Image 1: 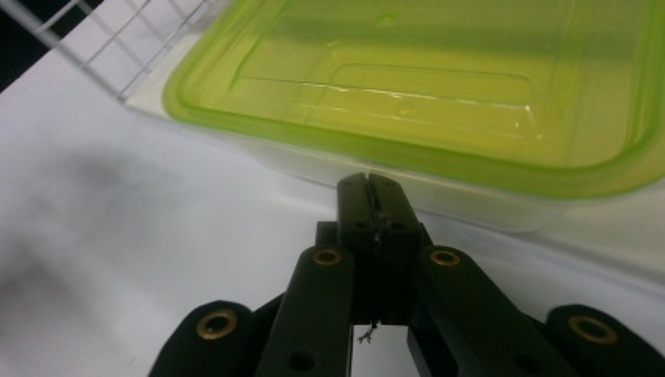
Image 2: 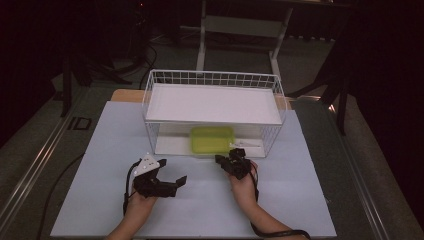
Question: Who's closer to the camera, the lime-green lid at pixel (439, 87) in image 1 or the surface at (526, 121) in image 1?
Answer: The surface at (526, 121) in image 1

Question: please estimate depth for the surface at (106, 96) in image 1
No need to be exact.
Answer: About 28 cm

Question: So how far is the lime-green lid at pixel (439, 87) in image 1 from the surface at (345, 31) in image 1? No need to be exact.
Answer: About 7 cm

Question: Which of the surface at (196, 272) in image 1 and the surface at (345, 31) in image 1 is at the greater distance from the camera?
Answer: The surface at (345, 31) in image 1

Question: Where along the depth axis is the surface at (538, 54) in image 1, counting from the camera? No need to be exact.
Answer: About 15 cm

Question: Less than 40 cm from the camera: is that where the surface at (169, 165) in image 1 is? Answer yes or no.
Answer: Yes

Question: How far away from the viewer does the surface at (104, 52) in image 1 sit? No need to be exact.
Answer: About 33 cm

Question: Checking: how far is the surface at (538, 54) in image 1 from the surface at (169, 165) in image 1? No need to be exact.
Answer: About 20 cm

